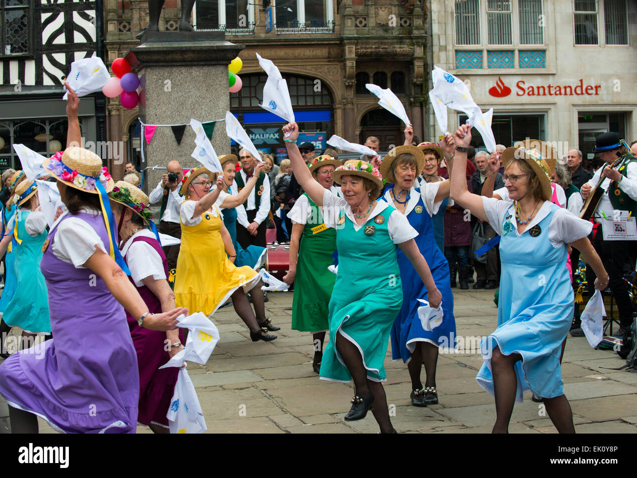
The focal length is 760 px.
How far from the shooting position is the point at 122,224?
4308 mm

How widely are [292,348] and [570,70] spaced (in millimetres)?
19198

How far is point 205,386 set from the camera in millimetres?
6382

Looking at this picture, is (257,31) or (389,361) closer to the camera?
(389,361)

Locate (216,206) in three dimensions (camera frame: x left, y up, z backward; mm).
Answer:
(1030, 327, -7659)

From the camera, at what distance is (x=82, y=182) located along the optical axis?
3777 millimetres

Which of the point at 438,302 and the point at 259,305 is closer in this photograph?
the point at 438,302

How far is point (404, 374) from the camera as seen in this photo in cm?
672

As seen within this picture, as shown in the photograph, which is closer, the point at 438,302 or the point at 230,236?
the point at 438,302

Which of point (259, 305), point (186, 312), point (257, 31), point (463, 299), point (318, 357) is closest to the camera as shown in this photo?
point (186, 312)

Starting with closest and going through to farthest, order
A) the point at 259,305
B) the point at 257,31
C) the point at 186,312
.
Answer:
the point at 186,312 < the point at 259,305 < the point at 257,31

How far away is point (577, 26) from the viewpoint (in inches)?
959

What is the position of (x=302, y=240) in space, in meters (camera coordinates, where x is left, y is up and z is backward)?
(0.15, -0.02, -7.11)

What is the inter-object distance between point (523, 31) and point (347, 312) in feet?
71.0

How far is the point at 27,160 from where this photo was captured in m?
5.03

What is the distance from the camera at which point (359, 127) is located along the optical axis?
23.3m

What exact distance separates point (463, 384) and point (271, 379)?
1642 millimetres

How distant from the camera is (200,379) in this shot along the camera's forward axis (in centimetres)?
666

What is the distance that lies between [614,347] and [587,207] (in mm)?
1392

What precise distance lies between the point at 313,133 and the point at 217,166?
17.1m

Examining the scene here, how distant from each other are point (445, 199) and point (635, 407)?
6.82 feet

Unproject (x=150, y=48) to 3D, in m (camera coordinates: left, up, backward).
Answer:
(2.05, 2.31, -9.23)

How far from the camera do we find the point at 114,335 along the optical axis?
3761 millimetres
